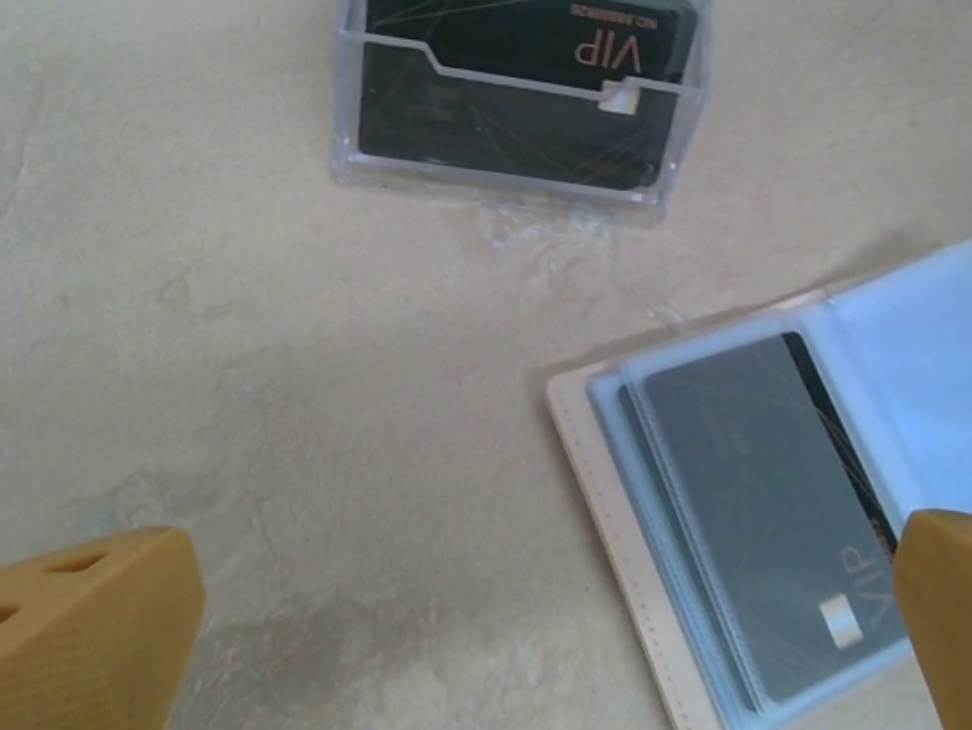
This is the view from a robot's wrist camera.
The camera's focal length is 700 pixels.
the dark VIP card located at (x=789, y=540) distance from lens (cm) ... 19
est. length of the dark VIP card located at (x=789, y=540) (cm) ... 9
